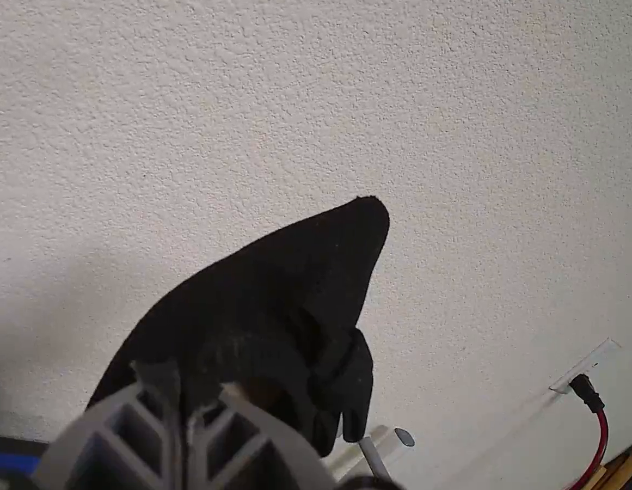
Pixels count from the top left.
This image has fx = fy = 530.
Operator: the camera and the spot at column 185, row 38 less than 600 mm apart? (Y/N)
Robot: Y.
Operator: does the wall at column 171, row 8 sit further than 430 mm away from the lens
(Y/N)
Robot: N.
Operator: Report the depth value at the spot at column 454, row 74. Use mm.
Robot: 365
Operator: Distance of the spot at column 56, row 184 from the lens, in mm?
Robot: 288
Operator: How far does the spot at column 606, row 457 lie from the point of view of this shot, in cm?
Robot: 142.7
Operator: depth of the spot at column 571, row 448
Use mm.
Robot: 1152
